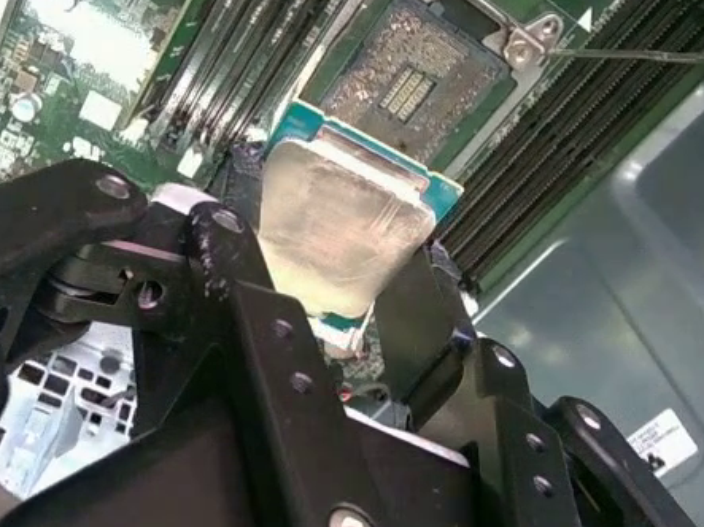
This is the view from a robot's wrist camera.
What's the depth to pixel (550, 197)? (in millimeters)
approximately 270 mm
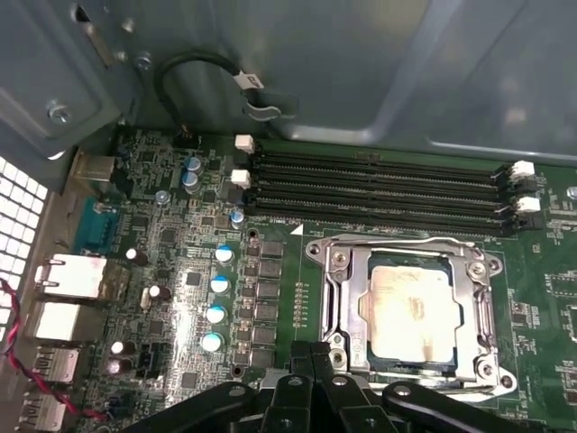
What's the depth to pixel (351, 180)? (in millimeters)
approximately 193 mm
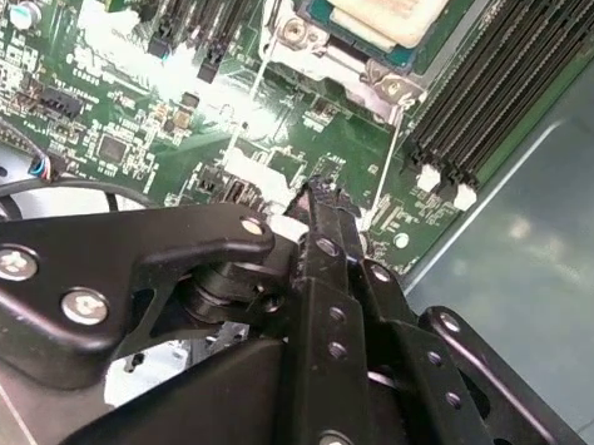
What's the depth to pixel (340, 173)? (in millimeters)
approximately 237 mm
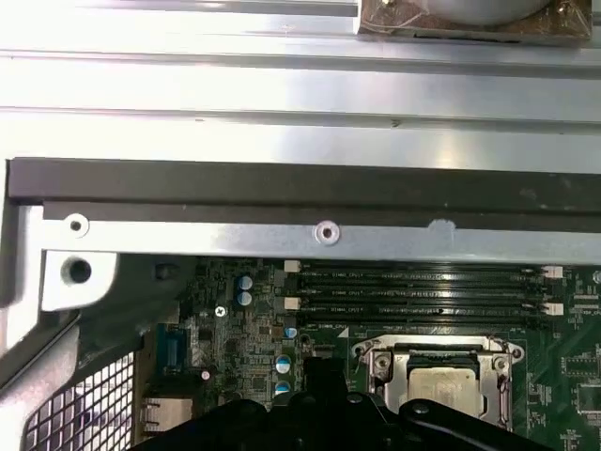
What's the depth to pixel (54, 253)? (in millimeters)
approximately 74 mm
